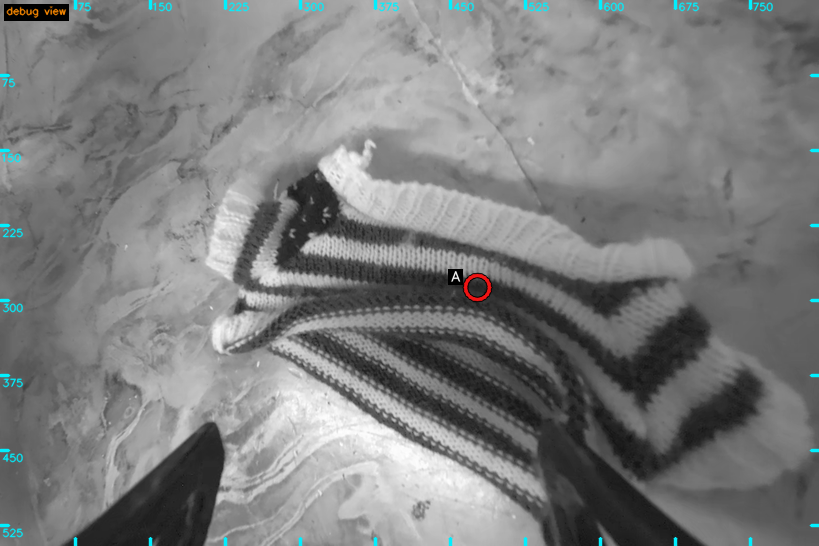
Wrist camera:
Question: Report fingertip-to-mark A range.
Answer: 5.8 cm

